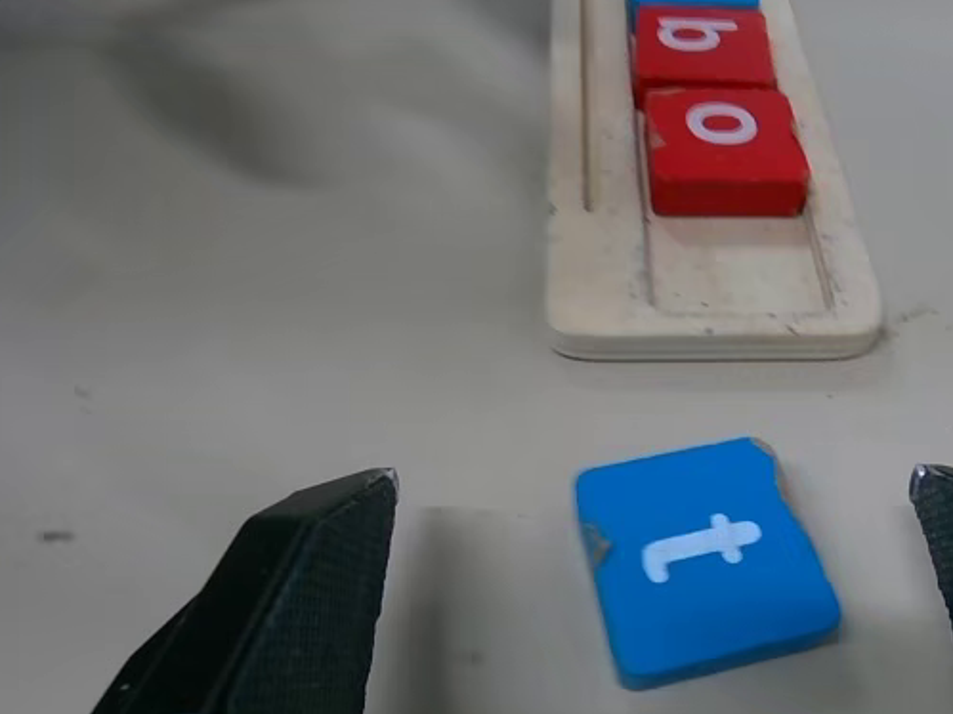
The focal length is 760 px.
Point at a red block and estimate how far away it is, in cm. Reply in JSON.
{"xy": [722, 147], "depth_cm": 14.9}
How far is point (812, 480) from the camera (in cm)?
11.7
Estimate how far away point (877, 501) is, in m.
0.11
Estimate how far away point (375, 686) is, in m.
0.10
